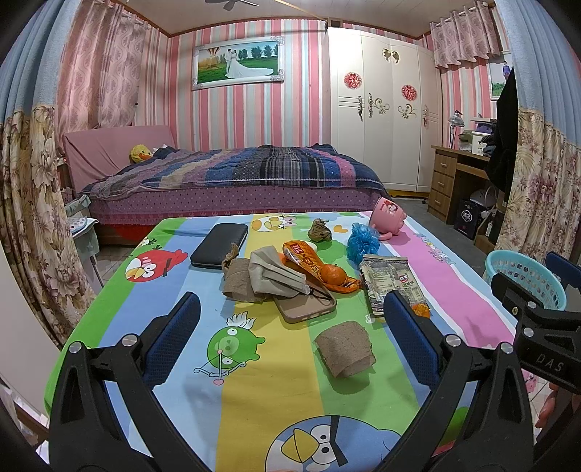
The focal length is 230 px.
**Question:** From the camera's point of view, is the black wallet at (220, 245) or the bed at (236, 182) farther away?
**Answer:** the bed

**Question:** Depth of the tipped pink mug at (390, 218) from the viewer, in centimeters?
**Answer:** about 46.1 cm

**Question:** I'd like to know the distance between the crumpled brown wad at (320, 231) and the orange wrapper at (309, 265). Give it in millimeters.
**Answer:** about 112 mm

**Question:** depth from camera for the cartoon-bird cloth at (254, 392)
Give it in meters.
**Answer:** about 0.178 m

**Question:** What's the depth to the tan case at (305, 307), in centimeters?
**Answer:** about 29.0 cm

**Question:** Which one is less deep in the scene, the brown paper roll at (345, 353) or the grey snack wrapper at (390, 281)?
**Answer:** the brown paper roll

